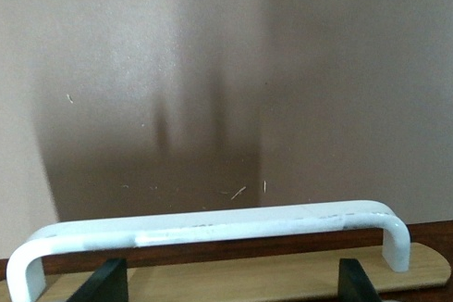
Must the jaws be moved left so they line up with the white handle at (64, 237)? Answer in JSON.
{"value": true}
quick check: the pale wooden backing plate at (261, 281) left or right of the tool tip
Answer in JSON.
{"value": "right"}
